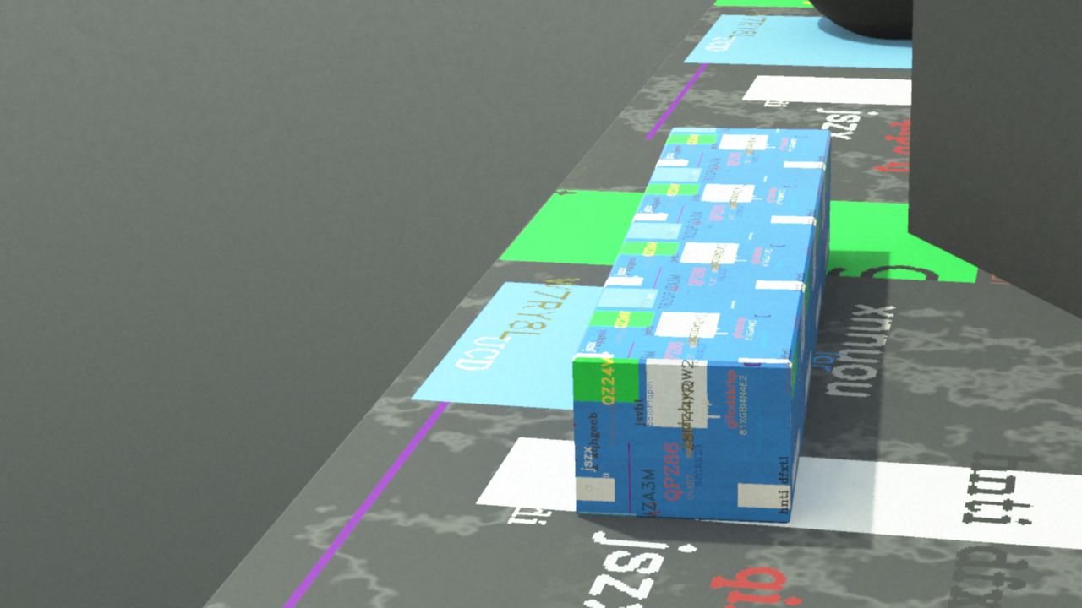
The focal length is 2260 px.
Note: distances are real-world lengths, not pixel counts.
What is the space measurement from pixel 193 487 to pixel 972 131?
6.592ft

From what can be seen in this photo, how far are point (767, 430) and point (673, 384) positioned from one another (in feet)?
0.071

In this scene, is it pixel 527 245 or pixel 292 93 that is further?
pixel 292 93

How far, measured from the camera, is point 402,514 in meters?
0.484

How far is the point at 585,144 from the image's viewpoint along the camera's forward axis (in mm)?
3917

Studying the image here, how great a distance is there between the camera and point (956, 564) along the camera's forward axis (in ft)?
1.486

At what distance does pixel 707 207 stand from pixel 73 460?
215.7 cm

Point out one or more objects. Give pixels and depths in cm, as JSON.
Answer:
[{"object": "box", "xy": [707, 333], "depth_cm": 48.0}]

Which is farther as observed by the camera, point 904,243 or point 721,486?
point 904,243

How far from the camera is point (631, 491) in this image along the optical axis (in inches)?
18.74

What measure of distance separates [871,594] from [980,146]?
0.699 feet

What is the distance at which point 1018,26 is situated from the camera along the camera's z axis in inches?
23.44

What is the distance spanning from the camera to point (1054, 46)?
0.582 m

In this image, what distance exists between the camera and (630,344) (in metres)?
0.475

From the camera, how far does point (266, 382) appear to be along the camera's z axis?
9.379 feet

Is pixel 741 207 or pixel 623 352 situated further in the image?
pixel 741 207

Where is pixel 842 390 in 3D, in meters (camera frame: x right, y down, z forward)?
(0.073, 0.021, 0.545)

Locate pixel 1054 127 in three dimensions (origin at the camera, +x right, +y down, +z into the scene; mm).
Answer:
(133, -46, 587)
